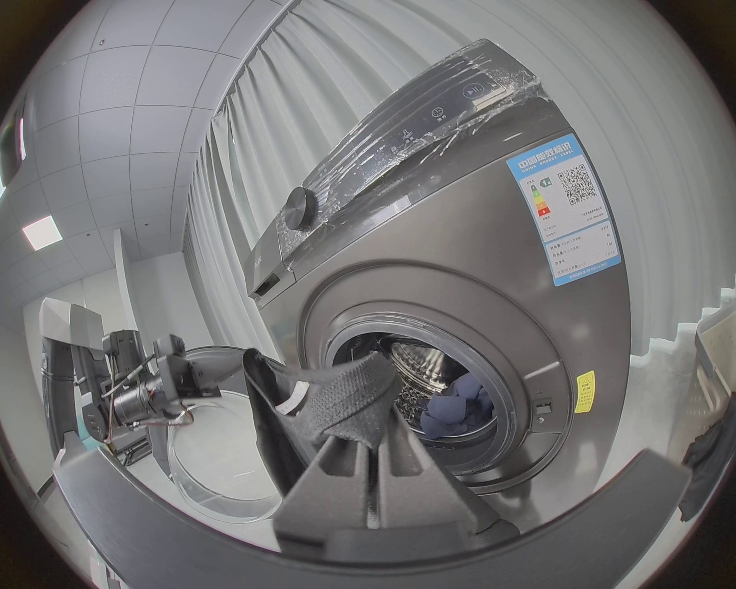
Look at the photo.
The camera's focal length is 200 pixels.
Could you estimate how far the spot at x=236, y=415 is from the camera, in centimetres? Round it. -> 31 cm
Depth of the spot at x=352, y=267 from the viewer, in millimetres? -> 242 mm
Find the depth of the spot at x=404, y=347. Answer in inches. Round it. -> 25 in
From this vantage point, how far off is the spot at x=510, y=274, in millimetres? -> 148 mm
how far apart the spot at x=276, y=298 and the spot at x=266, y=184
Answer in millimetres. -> 1103 mm
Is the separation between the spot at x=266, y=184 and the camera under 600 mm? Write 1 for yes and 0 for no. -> 0
